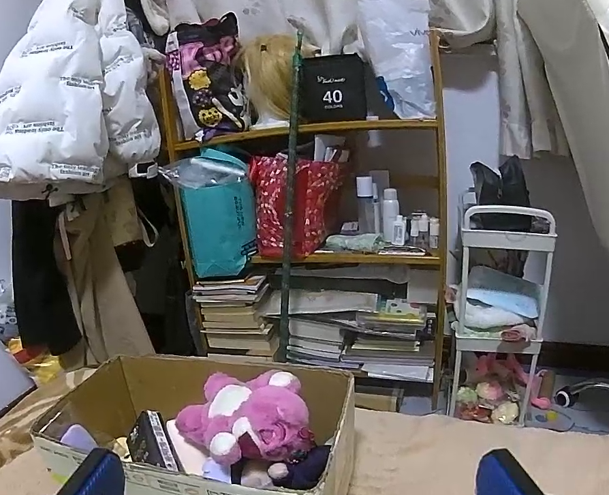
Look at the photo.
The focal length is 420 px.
* **the pink plush bear near 248,416 or the white cart near 503,302 nearer camera:** the pink plush bear
* **depth offset the wooden shelf near 380,260 relative to the black packet near 152,440:** 716mm
* **depth to pixel 105,215:** 1097mm
* **pixel 162,443 depth:** 294mm
* **pixel 206,354 farther than pixel 513,89 by:** 249mm
* **which nearer pixel 374,463 or pixel 601,282:** pixel 374,463
